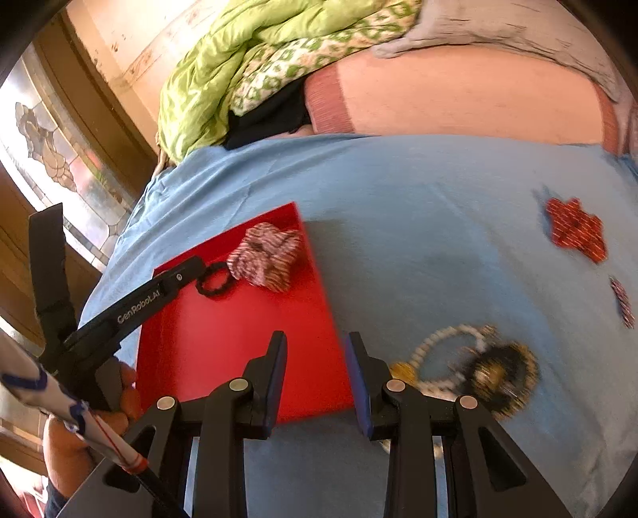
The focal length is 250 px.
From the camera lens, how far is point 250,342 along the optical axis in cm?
23.7

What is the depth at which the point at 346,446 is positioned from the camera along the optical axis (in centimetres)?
15.5

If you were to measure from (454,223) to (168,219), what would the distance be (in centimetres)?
51.8

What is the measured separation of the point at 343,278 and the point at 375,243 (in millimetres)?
55

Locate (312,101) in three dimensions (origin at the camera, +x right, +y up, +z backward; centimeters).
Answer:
(-0.5, 38.8, -44.6)

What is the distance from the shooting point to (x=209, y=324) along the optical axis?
26.7 centimetres

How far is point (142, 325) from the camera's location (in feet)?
0.836

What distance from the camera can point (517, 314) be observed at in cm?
16.0

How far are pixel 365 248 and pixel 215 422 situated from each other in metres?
0.232

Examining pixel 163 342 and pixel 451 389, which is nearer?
pixel 451 389

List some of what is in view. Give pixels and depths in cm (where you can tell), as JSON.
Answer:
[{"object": "stained-glass window", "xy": [52, 152]}, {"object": "white bead bracelet", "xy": [435, 339]}, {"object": "red scrunchie", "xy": [576, 229]}, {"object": "bed", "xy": [459, 100], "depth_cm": 31.3}, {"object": "blue cloth", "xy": [399, 207], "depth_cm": 28.0}]

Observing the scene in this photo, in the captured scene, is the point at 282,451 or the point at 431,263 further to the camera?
the point at 431,263

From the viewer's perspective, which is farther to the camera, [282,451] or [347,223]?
[347,223]

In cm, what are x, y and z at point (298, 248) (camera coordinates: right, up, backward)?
(-1.7, 2.8, -25.8)

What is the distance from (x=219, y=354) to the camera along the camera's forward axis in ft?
0.784

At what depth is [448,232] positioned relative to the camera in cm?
23.6

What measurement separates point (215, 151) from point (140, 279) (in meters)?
0.367

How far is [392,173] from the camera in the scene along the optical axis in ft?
1.064
